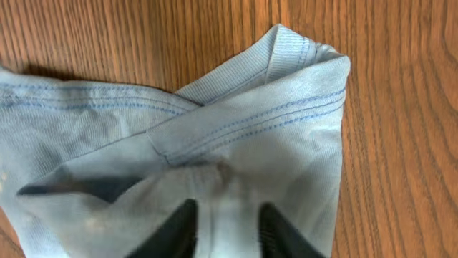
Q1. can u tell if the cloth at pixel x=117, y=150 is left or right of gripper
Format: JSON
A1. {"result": "left"}

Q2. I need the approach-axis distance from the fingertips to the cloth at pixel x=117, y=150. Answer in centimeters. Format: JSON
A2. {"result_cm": 3.3}

